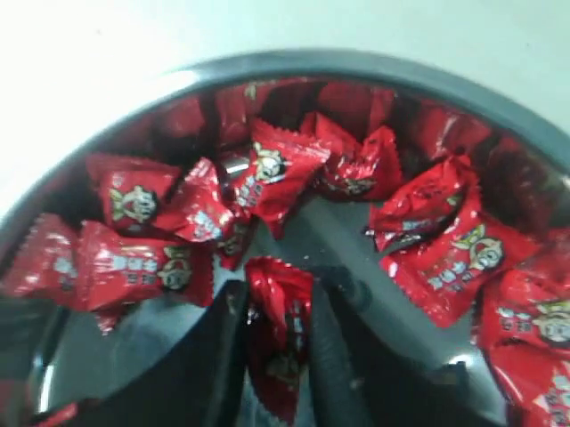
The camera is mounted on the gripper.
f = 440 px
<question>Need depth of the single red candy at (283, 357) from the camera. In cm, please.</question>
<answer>10cm</answer>
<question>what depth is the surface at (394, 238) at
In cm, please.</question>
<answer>15cm</answer>
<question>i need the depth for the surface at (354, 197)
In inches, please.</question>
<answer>6in</answer>
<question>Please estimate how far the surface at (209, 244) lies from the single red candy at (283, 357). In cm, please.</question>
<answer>6cm</answer>
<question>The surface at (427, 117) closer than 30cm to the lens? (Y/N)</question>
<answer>Y</answer>
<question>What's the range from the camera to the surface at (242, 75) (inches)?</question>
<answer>5in</answer>
